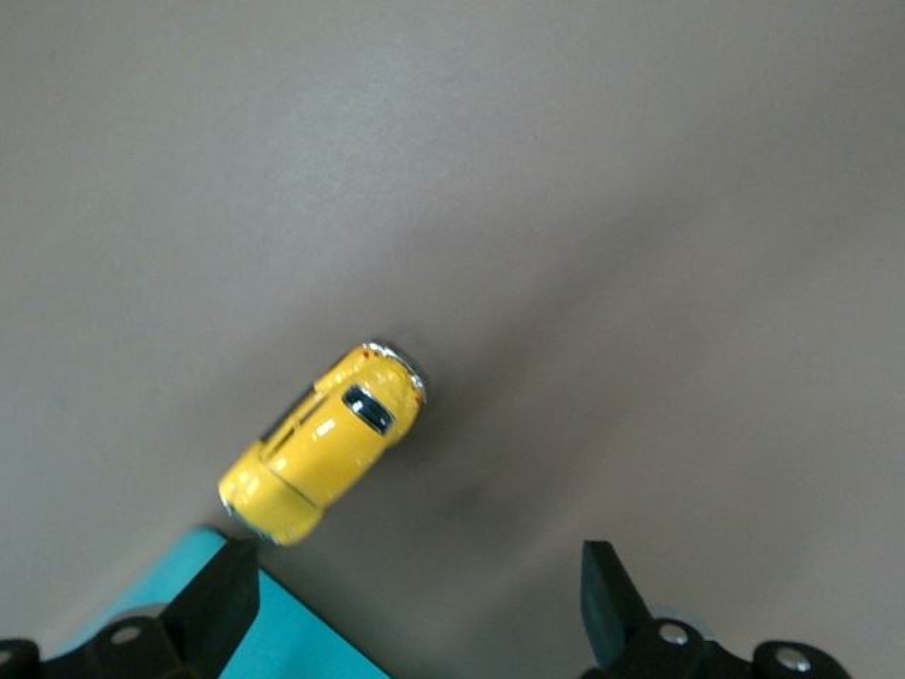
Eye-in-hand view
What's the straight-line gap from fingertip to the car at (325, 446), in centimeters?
8.7 cm
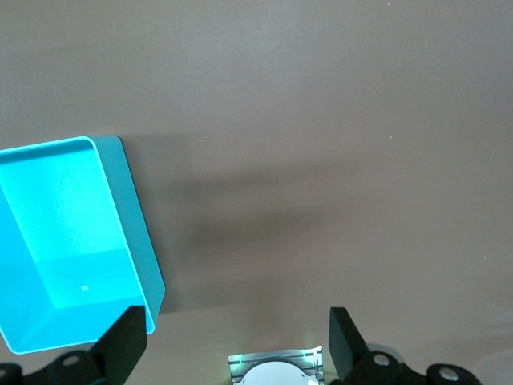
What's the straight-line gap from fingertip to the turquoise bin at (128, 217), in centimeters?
35.3 cm
